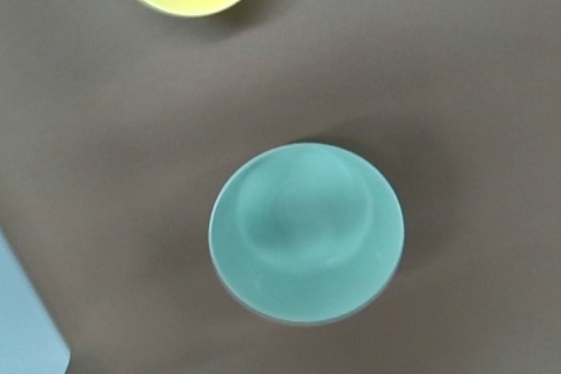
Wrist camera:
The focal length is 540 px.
The estimated width of the cup located at <306, 222> is 124mm.
